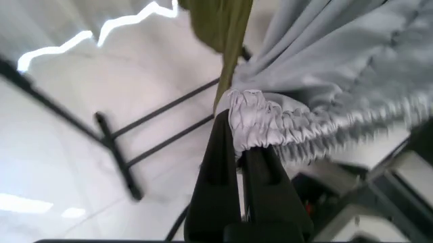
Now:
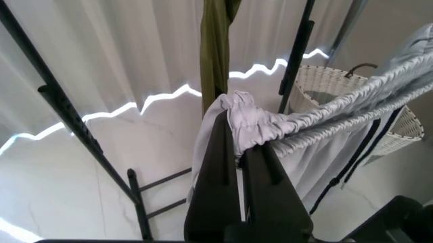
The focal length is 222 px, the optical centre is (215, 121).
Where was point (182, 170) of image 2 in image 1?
[163, 106]
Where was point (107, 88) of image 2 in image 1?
[42, 11]
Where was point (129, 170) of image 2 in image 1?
[97, 113]
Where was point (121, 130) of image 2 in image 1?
[78, 68]
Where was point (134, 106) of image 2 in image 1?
[89, 36]
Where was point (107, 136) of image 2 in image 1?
[61, 77]
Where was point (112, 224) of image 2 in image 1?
[87, 178]
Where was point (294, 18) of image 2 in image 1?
out of view
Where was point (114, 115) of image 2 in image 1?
[63, 50]
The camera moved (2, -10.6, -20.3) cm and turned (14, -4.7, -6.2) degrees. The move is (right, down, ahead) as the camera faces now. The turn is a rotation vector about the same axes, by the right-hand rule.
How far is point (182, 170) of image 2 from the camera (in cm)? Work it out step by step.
In image 1: (163, 106)
Lens distortion: small
Without the rotation = (163, 106) rotated by (-14, 4.7, 6.2) degrees = (180, 156)
Shift in y = 156 - 170 = -14 px
Pixels from centre = 156 - 121 = 35 px
Depth = (focal length · move down - pixels from centre · move ahead) / shift = (222 · (-10.6) - 35 · (-20.3)) / (-14) = (-2353.2 - (-710.5)) / (-14) = -1642.7 / (-14) = 117.3 cm
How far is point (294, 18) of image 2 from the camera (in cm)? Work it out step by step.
In image 1: out of view, so can't triangulate
Depth by eye ≈ 147.7 cm
